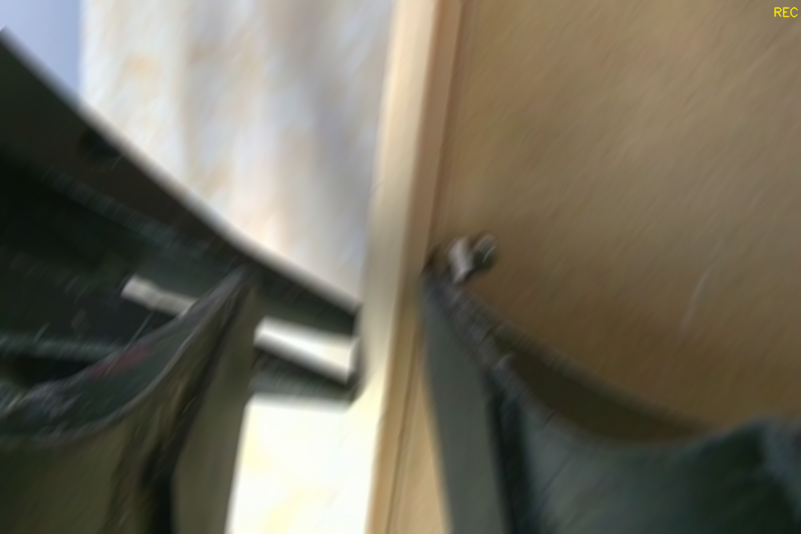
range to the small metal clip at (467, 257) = 14.2 centimetres
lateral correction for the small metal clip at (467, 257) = right
